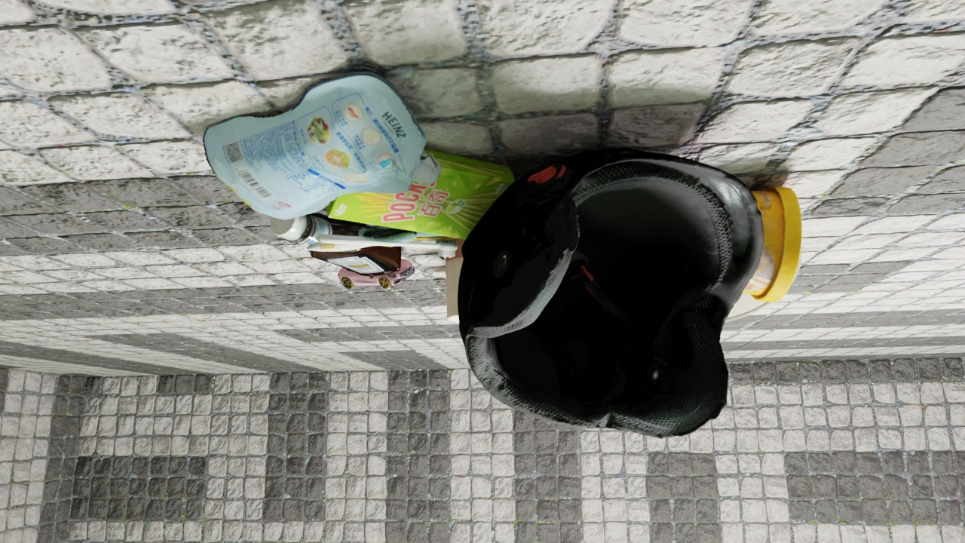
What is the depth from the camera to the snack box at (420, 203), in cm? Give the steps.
Edges: (327, 214), (514, 178)
True size across the line of sight ≈ 17.4 cm
Size in the image = √((514 - 327)² + (214 - 178)²) = 190 px
Focal length ≈ 690 px
Distance = focal length × true size / size in the image = 690 × 17.4 / 190 = 63.2 cm
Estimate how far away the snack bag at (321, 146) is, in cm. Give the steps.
Edges: (225, 185), (410, 111)
True size across the line of sight ≈ 15.7 cm
Size in the image = √((410 - 225)² + (185 - 111)²) = 199 px
Distance = focal length × true size / size in the image = 690 × 15.7 / 199 = 54.4 cm
